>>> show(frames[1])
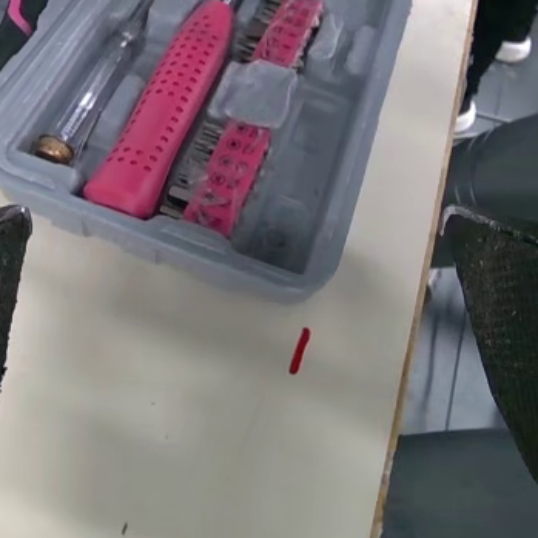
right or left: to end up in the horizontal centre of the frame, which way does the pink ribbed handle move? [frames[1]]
right

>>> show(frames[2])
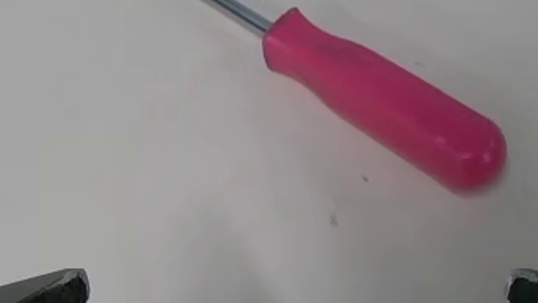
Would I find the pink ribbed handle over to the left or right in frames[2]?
right

